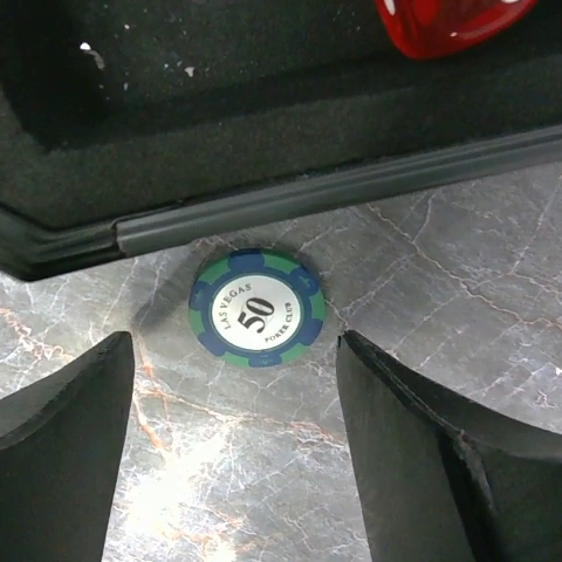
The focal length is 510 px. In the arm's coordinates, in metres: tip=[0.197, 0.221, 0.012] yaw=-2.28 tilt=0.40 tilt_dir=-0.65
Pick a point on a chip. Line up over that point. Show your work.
Chip: at (258, 299)
Spot straight below the gripper: (234, 333)
Offset right in the picture ≈ 0.007 m
Offset up in the picture ≈ 0.012 m
Picture right, in the arm's axes = (cos(yaw), sin(yaw)) = (cos(-2.28), sin(-2.28)) = (-0.651, -0.759)
Picture up, in the arm's axes = (-sin(yaw), cos(yaw)) = (0.759, -0.651)
Move = offset right × picture right + offset up × picture up = 0.007 × (-0.651, -0.759) + 0.012 × (0.759, -0.651) = (0.005, -0.013) m
Goal = tip + move = (0.197, 0.221) + (0.005, -0.013) = (0.202, 0.208) m
Length of the move = √(0.005² + (-0.013)²) = 0.014 m
Lined up before moving (within 0.02 m)? 0.014 < 0.02, so yes
